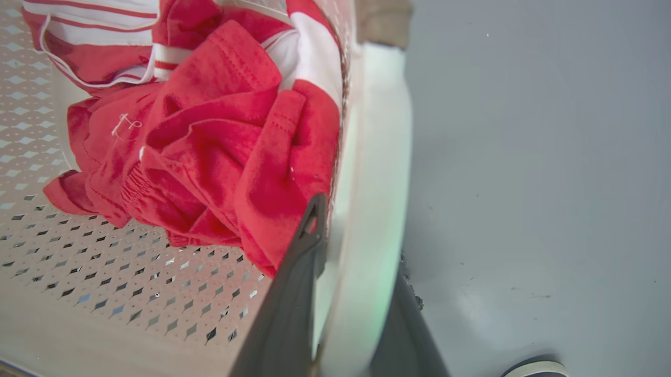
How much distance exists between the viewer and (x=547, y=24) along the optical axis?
336mm

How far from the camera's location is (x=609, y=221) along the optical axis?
1.331 feet

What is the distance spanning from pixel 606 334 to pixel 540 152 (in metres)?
0.42

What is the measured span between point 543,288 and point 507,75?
0.38 m

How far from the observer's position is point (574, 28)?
334mm

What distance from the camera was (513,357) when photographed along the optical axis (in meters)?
0.52

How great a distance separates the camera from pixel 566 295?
0.46 metres

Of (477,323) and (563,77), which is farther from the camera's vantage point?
(477,323)

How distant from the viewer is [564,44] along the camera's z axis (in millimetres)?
342

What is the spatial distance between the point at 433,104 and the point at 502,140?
0.395ft

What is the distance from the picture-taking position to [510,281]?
459 mm

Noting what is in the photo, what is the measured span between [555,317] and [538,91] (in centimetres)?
42.5

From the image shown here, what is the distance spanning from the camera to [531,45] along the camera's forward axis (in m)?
0.35

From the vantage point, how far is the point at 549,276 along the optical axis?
448mm

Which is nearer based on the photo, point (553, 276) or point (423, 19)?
point (423, 19)

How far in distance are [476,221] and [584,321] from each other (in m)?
0.32

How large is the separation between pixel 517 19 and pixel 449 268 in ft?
1.31

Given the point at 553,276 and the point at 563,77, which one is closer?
the point at 563,77

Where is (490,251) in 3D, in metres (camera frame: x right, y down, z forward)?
(0.274, 0.115, 0.444)

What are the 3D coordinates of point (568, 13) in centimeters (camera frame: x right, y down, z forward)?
(32.0, -23.4, 33.0)

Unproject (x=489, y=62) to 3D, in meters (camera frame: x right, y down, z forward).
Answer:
(0.221, -0.174, 0.358)
